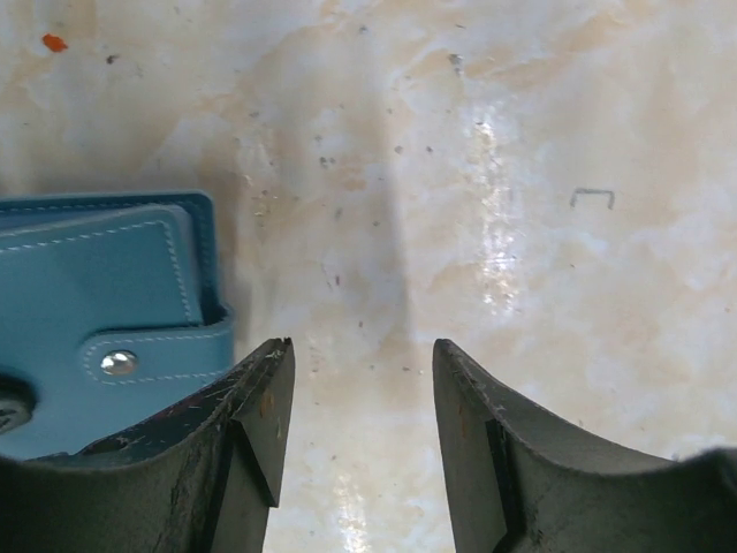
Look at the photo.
I'd like the distance from the camera to the spot at pixel x=707, y=281. [inches]
7.0 inches

What's the spatial distance between the spot at pixel x=653, y=242 and the spot at pixel x=615, y=403? [inches]
2.6 inches

How much depth separates the spot at pixel x=499, y=460 from the spot at pixel x=361, y=110? [inches]
3.5 inches

The spot at pixel x=653, y=242 is less than 11 inches from camera, true? Reply YES or NO.
YES

